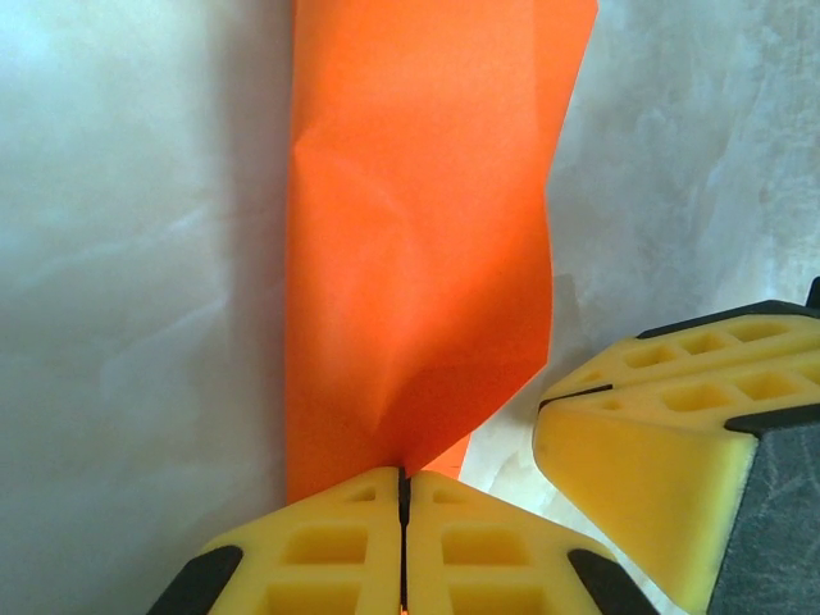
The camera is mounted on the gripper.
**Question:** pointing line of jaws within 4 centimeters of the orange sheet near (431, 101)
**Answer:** no

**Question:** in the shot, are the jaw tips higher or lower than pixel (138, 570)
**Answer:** higher

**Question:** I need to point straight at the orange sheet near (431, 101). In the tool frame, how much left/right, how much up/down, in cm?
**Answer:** right 0.4, then up 6.6

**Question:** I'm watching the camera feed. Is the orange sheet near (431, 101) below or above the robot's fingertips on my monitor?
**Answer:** above

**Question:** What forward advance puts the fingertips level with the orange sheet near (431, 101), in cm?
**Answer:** 2.5

